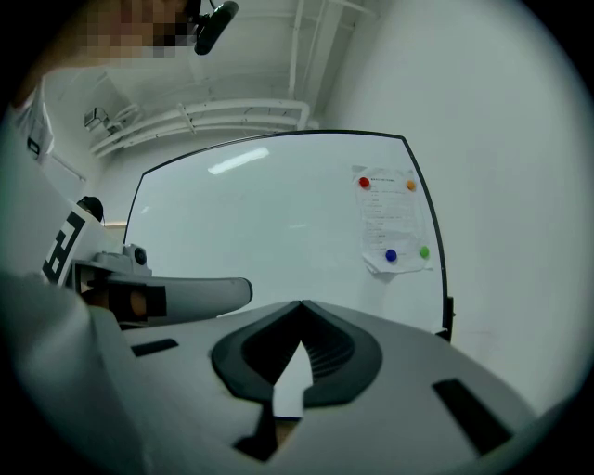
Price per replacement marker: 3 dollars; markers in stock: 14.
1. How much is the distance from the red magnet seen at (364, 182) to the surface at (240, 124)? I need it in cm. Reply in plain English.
My estimate is 165.3 cm.
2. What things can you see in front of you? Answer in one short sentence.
I can see a whiteboard, a sheet of paper held up by four colourful round magnets, white walls and pipes along the ceiling.
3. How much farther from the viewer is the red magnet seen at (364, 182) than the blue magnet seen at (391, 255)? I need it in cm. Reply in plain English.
I'd say 4.6 cm.
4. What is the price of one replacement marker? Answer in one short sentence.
One replacement marker costs 3 dollars.
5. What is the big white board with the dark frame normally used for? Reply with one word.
Writing
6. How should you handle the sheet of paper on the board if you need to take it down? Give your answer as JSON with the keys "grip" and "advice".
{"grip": "gentle", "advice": "Remove what holds the corners first, then lift the sheet by its edge without creasing or tearing it."}
